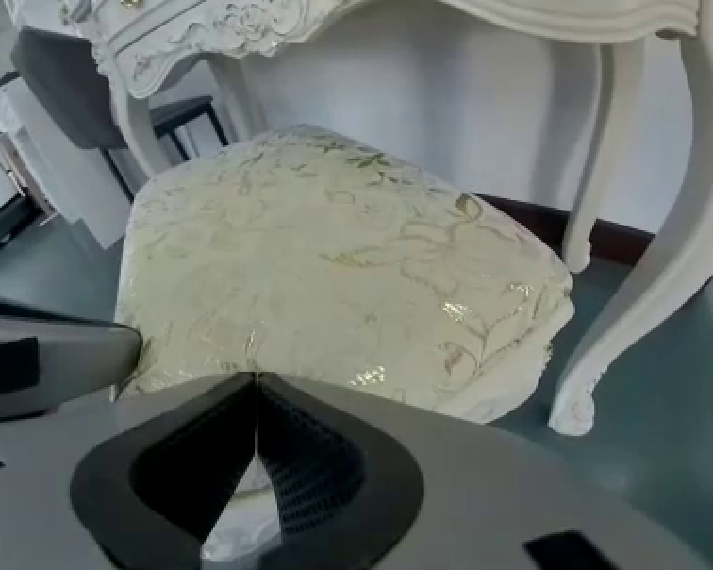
Prompt: Quick one: depth of the point at <470, 48>, in inches? Roughly is fine. Write numbers in words.
Response: nineteen inches

Prompt: The point at <410, 68> and the point at <208, 74>: which is further from the camera?
Response: the point at <208, 74>

Prompt: camera to the point at <449, 125> longer than camera to the point at <42, 287>? Reply YES or NO.
Response: NO

Prompt: How far away from the viewer does the point at <304, 108> sit, in inches? Roughly is fine. Write numbers in words.
Response: twenty-eight inches

Prompt: camera to the point at <459, 27> distance pls
In inches, please. Roughly is fine. Write numbers in words.
Response: eighteen inches

Prompt: Determine the distance from the point at <470, 48> to the point at <304, 108>. In inches, please. Roughly is fine. Write numbers in words.
Response: eighteen inches

Prompt: Please determine how far apart the point at <42, 287> and the point at <410, 68> are. In inches, please. Roughly is fine. Write numbers in words.
Response: sixty-one inches

